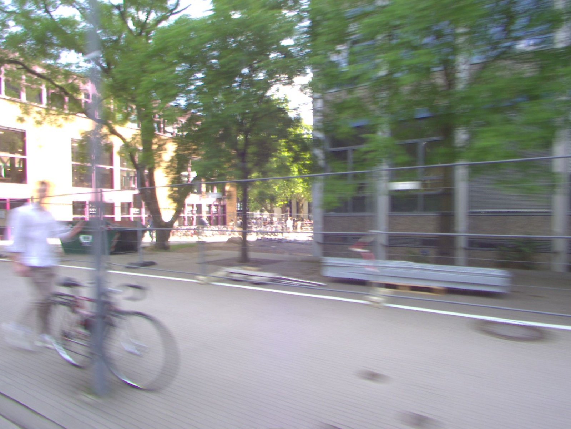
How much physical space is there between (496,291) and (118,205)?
1194 inches

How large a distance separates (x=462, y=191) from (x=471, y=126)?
6.99m

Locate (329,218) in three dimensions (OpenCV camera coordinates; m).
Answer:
(1.83, 0.17, 14.80)

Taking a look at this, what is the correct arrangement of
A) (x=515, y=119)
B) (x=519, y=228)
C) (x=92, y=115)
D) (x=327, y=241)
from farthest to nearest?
1. (x=327, y=241)
2. (x=519, y=228)
3. (x=515, y=119)
4. (x=92, y=115)

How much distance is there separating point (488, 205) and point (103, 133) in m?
12.3

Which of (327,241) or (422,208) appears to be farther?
(327,241)

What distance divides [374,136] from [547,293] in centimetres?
397

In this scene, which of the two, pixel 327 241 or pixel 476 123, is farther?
pixel 327 241

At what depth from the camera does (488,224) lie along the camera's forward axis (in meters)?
12.0

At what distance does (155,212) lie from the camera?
55.1 ft

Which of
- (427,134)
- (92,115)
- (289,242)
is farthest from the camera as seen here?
(289,242)

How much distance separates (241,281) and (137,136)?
4.15 metres

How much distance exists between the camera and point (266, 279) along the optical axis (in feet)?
22.2

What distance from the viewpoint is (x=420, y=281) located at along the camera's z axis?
6.07 metres

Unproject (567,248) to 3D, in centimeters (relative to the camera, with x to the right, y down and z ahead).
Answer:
(834, 96, 1060)

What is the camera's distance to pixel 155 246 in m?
16.9

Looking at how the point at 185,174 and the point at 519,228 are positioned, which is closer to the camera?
the point at 185,174

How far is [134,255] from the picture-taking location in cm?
1220

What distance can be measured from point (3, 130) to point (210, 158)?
25784 millimetres

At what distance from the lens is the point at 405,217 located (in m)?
13.2

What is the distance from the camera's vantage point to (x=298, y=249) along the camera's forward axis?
2167 cm

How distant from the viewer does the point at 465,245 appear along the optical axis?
12.1 m

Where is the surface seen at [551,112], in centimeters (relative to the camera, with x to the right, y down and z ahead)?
(366, -135, 499)
